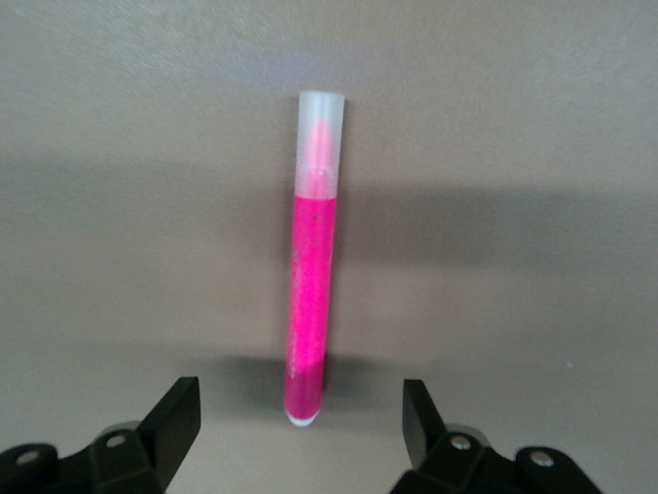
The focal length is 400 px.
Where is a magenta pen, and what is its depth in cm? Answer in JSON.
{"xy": [321, 108], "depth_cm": 13.3}
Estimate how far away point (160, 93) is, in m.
0.139
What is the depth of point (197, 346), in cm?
16.8
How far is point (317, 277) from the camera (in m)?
0.146
